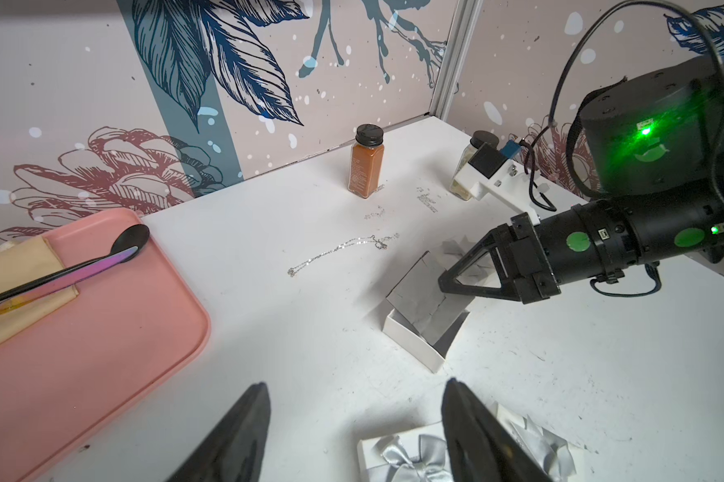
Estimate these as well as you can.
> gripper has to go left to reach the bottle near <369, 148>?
no
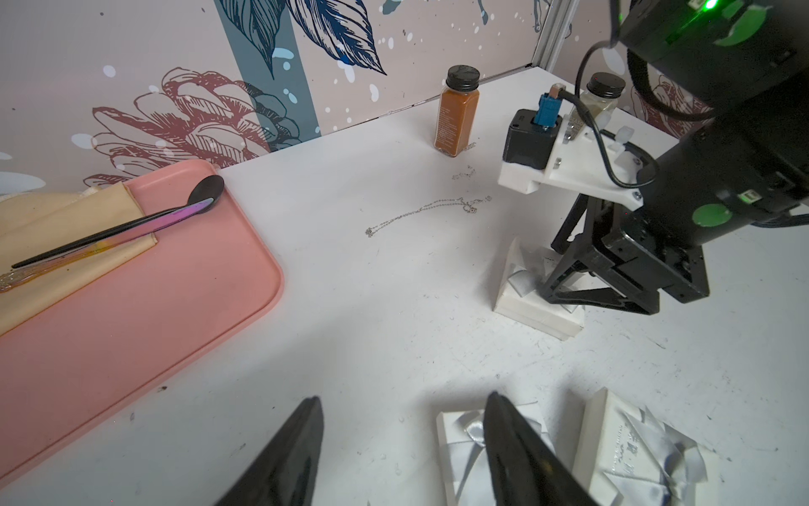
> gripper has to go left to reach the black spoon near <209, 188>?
yes
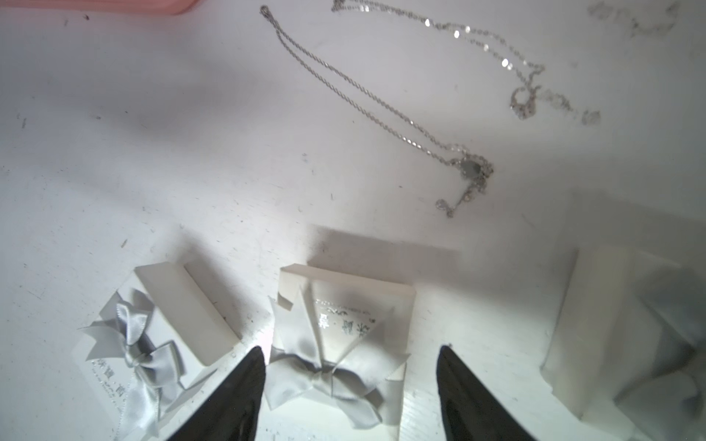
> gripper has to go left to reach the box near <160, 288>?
yes
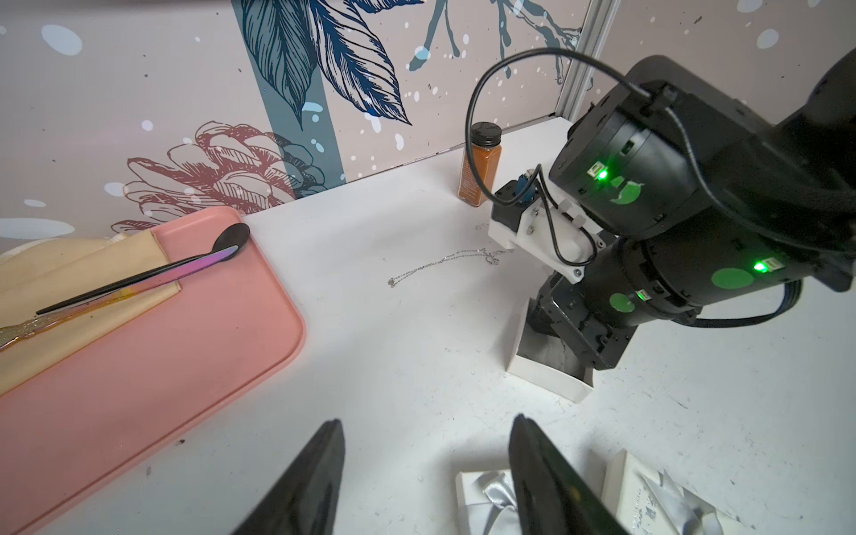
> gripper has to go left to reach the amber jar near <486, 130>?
no
